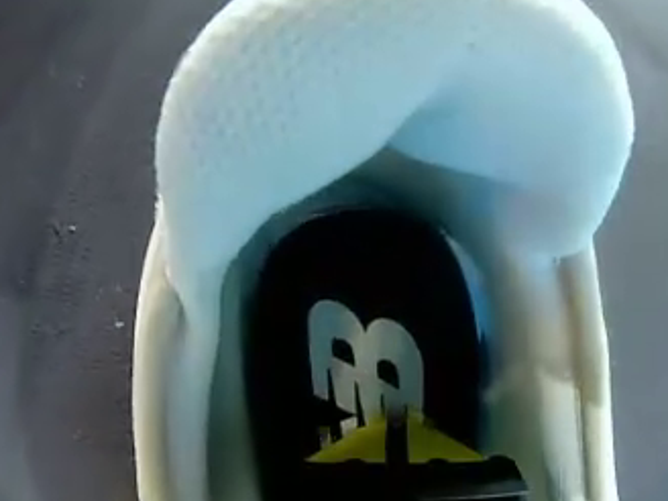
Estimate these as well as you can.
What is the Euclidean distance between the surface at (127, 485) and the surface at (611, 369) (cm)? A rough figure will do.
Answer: 20 cm
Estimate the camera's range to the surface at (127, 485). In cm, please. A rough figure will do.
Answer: 13 cm
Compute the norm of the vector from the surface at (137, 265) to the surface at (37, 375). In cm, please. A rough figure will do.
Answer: 6 cm
